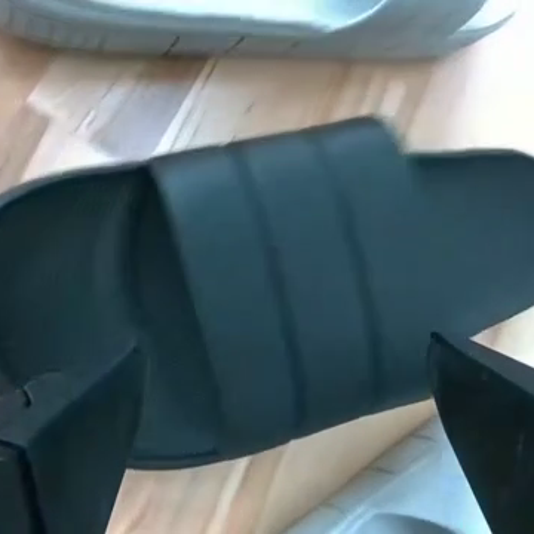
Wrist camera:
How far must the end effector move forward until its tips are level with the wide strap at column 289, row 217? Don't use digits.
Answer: four centimetres
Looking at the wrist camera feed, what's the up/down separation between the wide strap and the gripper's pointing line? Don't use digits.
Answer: two centimetres up
